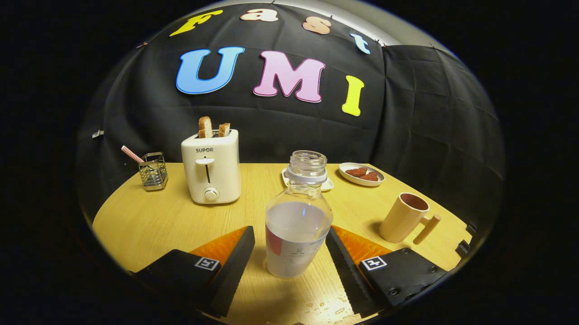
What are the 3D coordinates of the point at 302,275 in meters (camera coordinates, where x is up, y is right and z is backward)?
(-0.179, 0.014, -0.161)

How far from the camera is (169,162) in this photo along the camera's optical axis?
0.504m

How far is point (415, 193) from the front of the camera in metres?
0.470

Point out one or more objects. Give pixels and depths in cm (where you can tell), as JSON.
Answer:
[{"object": "table", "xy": [149, 221]}, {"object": "uncapped bottle", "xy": [296, 225], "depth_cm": 10.7}]

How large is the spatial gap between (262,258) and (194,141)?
0.270 m

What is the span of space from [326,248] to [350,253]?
159mm

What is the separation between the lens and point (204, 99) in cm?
47.7

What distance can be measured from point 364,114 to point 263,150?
712 millimetres

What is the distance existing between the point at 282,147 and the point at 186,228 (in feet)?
1.889

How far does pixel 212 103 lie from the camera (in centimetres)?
50.0

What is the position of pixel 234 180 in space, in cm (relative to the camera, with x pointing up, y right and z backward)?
(-3.0, -12.4, -29.9)

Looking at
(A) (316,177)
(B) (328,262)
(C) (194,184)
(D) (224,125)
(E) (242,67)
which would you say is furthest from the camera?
(E) (242,67)

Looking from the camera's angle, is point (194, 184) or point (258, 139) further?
point (258, 139)

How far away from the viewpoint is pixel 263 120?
0.622m

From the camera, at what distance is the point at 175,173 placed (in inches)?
15.92

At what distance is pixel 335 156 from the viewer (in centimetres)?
86.2

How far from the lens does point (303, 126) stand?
0.706m

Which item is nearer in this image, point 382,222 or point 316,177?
point 316,177
